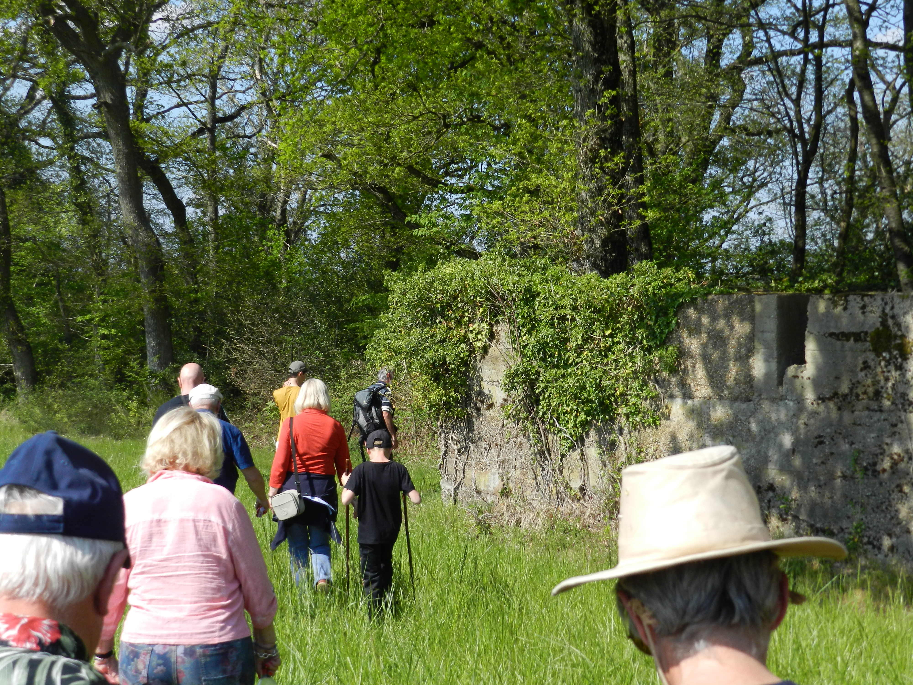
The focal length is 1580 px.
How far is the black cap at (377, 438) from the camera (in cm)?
1035.0
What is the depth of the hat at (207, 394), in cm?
970.0
